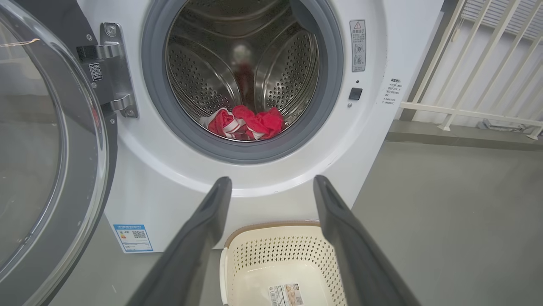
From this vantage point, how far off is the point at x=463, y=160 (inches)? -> 49 in.
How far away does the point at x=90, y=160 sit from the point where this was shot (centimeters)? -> 21 cm.
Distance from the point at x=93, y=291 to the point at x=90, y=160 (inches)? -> 18 in.
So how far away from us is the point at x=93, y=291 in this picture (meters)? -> 0.46 m.
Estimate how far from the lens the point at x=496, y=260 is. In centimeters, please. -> 65 cm.
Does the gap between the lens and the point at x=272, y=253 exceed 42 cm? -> Yes.
